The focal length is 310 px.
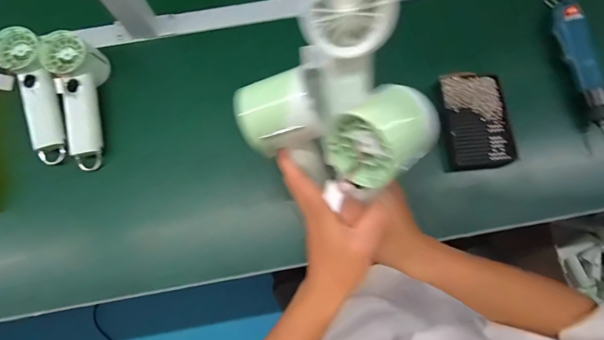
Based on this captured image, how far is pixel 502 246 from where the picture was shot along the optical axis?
754 millimetres

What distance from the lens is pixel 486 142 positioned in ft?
1.455

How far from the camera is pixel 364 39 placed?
23.9cm

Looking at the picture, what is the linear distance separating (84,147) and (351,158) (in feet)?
1.327

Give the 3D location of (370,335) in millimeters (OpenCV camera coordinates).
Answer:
(93, 223, 411)

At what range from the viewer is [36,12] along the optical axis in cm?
79.9

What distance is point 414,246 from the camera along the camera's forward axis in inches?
12.29

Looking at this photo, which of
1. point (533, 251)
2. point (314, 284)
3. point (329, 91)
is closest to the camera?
point (329, 91)

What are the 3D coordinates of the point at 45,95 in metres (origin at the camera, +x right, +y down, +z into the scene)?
(-0.376, -0.109, 0.465)

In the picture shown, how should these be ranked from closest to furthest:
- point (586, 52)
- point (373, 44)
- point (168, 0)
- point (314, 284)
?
1. point (373, 44)
2. point (314, 284)
3. point (586, 52)
4. point (168, 0)

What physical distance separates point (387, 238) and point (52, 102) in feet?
1.678

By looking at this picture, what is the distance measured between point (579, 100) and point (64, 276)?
83.0 centimetres

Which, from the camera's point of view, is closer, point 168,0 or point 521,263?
point 521,263

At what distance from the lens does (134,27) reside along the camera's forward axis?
1.614ft

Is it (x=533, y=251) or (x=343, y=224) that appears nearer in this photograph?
(x=343, y=224)

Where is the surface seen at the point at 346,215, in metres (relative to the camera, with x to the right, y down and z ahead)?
(0.042, 0.043, 0.286)

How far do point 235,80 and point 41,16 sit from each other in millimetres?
660

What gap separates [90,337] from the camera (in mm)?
1069

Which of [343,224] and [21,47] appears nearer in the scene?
[343,224]

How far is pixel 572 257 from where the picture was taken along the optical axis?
0.777m

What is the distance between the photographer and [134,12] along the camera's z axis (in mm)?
475

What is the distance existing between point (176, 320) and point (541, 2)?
124.1 centimetres

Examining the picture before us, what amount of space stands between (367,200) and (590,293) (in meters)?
0.888
